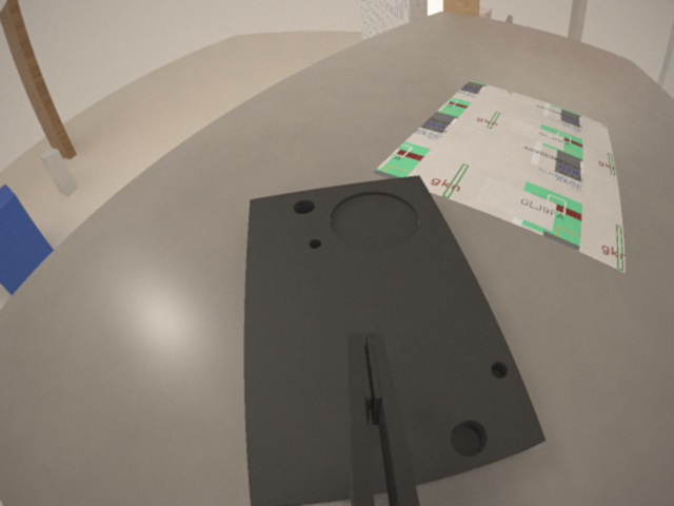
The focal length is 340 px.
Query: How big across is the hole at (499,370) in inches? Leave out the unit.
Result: 0.3
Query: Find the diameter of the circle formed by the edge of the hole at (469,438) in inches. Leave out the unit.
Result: 0.6
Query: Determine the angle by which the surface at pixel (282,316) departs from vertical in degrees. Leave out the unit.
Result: 90
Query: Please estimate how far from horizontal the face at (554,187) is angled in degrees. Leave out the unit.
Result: 0
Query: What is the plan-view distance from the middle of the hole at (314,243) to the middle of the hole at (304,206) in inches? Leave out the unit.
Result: 1.4
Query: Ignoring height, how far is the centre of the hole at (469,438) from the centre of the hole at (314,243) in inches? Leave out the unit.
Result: 5.0
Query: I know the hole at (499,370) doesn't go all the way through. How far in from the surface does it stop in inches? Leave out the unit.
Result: 0.3
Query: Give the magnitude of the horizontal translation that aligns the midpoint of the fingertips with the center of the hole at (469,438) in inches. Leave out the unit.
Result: 2.1
